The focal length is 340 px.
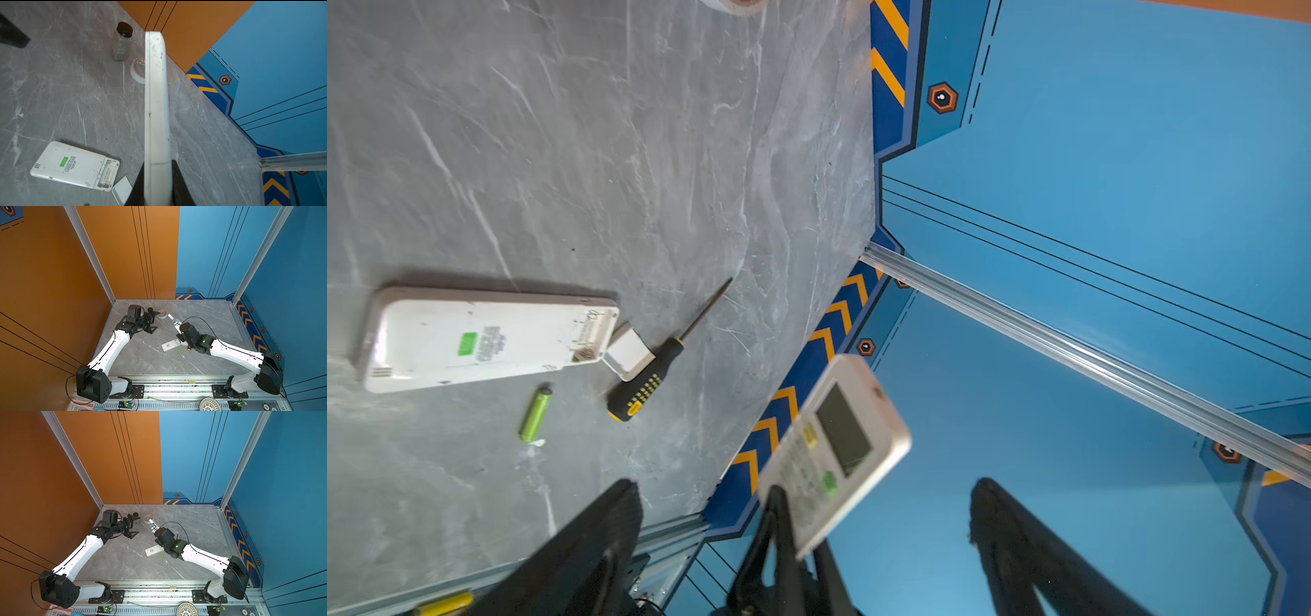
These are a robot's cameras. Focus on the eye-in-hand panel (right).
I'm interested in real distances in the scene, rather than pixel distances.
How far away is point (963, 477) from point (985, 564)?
0.745 meters

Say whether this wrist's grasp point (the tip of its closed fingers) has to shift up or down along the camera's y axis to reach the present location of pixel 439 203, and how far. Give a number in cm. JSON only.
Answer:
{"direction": "up", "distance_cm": 10.1}

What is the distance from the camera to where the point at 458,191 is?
0.192 metres

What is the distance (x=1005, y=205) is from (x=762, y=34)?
17.95 inches

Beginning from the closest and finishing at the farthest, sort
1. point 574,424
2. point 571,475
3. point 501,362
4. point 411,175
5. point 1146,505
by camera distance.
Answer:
point 411,175 → point 501,362 → point 574,424 → point 571,475 → point 1146,505

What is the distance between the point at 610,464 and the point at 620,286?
0.221 m

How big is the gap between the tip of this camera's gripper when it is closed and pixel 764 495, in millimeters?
156

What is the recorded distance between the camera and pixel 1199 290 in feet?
1.614

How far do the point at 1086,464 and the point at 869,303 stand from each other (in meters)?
0.542

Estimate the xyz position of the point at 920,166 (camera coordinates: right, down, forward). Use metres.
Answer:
(0.202, -0.227, 0.614)

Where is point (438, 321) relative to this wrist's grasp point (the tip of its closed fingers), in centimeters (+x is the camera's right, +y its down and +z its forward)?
(-20.9, -4.1, 10.2)

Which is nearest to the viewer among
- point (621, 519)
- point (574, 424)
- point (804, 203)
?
point (621, 519)

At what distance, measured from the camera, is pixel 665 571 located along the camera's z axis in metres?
0.687

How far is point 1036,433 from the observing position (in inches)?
28.58

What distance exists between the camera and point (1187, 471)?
0.657 meters

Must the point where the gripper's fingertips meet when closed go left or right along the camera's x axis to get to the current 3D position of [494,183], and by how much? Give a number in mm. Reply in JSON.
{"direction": "left", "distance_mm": 184}

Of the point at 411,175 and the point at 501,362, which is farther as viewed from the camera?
the point at 501,362

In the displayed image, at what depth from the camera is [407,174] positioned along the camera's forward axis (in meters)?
0.173

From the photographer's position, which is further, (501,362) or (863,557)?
(863,557)

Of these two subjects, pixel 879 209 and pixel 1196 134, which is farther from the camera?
pixel 879 209

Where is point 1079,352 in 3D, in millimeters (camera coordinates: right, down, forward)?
(589, 101, 744)

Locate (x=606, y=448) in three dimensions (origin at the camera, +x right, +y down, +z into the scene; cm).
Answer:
(-22.4, 15.3, 38.6)

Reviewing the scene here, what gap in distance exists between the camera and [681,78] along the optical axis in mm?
271

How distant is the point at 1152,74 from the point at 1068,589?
18.75 inches

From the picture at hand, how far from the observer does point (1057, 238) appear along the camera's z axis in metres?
0.564

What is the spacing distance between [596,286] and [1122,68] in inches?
21.35

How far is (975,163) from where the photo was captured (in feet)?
1.783
